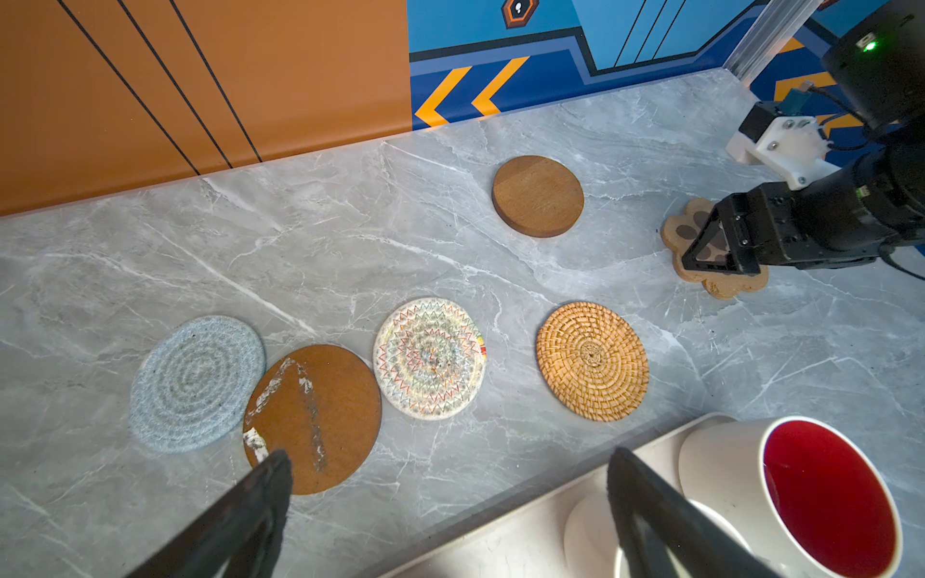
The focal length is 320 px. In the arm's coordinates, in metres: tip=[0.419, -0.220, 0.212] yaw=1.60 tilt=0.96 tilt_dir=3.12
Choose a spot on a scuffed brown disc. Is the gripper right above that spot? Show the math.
Scuffed brown disc: at (313, 414)
Going straight down, the gripper lands at: (429, 470)
Error right in the image ~ -0.098 m
Error up in the image ~ 0.039 m
Image right, in the arm's axes = (cos(yaw), sin(yaw)) = (cos(1.60), sin(1.60)) = (-0.029, 1.000)
Image up, in the arm's axes = (-sin(yaw), cos(yaw)) = (-1.000, -0.029)
Move = error right * image right + error up * image up = -0.098 * (-0.029, 1.000) + 0.039 * (-1.000, -0.029) = (-0.036, -0.099) m
Goal = tip + move = (0.419, -0.220) + (-0.036, -0.099) = (0.383, -0.319) m
Length of the move = sqrt((-0.036)**2 + (-0.099)**2) = 0.105 m
Lined up (within 0.02 m)? 0.105 >= 0.02, so no
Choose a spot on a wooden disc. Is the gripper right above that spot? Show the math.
Wooden disc: at (537, 195)
Going straight down, the gripper lands at: (429, 470)
Error right in the image ~ 0.120 m
Error up in the image ~ 0.267 m
Image right, in the arm's axes = (cos(yaw), sin(yaw)) = (cos(1.60), sin(1.60)) = (-0.029, 1.000)
Image up, in the arm's axes = (-sin(yaw), cos(yaw)) = (-1.000, -0.029)
Move = error right * image right + error up * image up = 0.120 * (-0.029, 1.000) + 0.267 * (-1.000, -0.029) = (-0.270, 0.112) m
Goal = tip + move = (0.419, -0.220) + (-0.270, 0.112) = (0.149, -0.108) m
Length of the move = sqrt((-0.270)**2 + 0.112**2) = 0.292 m
Lined up (within 0.02 m)? 0.292 >= 0.02, so no
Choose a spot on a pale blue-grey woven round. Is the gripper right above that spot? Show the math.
Pale blue-grey woven round: at (200, 374)
Going straight down, the gripper lands at: (429, 470)
Error right in the image ~ -0.199 m
Error up in the image ~ 0.070 m
Image right, in the arm's axes = (cos(yaw), sin(yaw)) = (cos(1.60), sin(1.60)) = (-0.029, 1.000)
Image up, in the arm's axes = (-sin(yaw), cos(yaw)) = (-1.000, -0.029)
Move = error right * image right + error up * image up = -0.199 * (-0.029, 1.000) + 0.070 * (-1.000, -0.029) = (-0.064, -0.201) m
Goal = tip + move = (0.419, -0.220) + (-0.064, -0.201) = (0.355, -0.421) m
Length of the move = sqrt((-0.064)**2 + (-0.201)**2) = 0.211 m
Lined up (within 0.02 m)? 0.211 >= 0.02, so no
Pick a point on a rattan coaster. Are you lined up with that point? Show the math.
Rattan coaster: at (589, 346)
Going straight down, the gripper lands at: (429, 470)
Error right in the image ~ 0.153 m
Error up in the image ~ 0.100 m
Image right, in the arm's axes = (cos(yaw), sin(yaw)) = (cos(1.60), sin(1.60)) = (-0.029, 1.000)
Image up, in the arm's axes = (-sin(yaw), cos(yaw)) = (-1.000, -0.029)
Move = error right * image right + error up * image up = 0.153 * (-0.029, 1.000) + 0.100 * (-1.000, -0.029) = (-0.104, 0.150) m
Goal = tip + move = (0.419, -0.220) + (-0.104, 0.150) = (0.315, -0.070) m
Length of the move = sqrt((-0.104)**2 + 0.150**2) = 0.183 m
Lined up (within 0.02 m)? 0.183 >= 0.02, so no
